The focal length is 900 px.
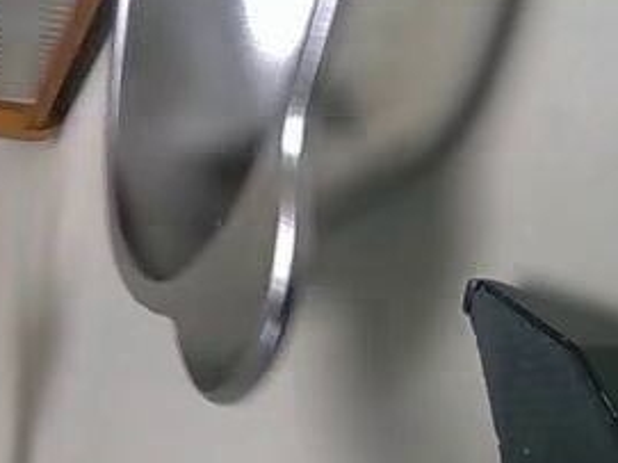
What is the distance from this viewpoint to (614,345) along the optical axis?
89 millimetres

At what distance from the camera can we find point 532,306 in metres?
0.099

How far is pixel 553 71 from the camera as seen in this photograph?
0.126m

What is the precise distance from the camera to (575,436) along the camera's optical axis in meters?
0.086

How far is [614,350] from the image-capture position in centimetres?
8.8

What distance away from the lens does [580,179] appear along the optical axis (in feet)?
0.393

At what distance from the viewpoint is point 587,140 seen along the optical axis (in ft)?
0.392

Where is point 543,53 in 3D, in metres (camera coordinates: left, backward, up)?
(-0.030, -0.128, 0.024)

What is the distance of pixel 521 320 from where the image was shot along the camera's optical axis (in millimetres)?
97

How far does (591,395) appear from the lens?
83 mm
